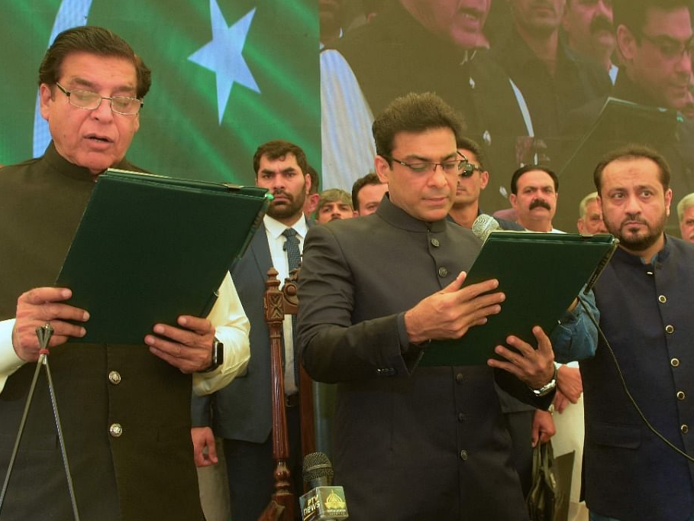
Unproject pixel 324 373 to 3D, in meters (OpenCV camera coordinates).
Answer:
(-0.05, 0.25, 1.94)

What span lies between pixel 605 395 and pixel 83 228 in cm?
156

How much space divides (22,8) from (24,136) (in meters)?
0.69

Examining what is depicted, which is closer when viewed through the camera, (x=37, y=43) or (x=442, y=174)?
(x=442, y=174)

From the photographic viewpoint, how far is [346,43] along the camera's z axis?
18.4 ft

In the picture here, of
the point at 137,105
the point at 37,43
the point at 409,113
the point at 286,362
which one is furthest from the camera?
the point at 37,43

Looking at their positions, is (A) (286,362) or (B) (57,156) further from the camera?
(A) (286,362)

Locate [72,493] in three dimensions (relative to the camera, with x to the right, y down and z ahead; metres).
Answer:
(-0.44, 0.37, 1.39)

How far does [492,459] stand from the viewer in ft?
6.55

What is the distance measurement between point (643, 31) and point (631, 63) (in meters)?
0.28

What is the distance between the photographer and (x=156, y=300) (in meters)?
1.55

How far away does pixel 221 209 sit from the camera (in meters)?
1.48

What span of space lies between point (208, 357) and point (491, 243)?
58 centimetres

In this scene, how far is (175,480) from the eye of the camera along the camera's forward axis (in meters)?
1.73

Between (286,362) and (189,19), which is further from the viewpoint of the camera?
(189,19)

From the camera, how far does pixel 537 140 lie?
625 centimetres

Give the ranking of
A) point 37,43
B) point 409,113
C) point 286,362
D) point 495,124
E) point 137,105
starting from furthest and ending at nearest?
point 495,124, point 37,43, point 286,362, point 409,113, point 137,105

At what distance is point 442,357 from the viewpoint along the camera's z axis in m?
1.87

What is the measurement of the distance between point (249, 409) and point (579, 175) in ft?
13.1

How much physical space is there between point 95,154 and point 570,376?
2.32 meters

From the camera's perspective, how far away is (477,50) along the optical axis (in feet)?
19.9

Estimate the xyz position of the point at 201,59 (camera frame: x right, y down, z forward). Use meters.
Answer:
(-0.84, -1.17, 5.10)

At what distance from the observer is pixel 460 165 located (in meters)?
2.20
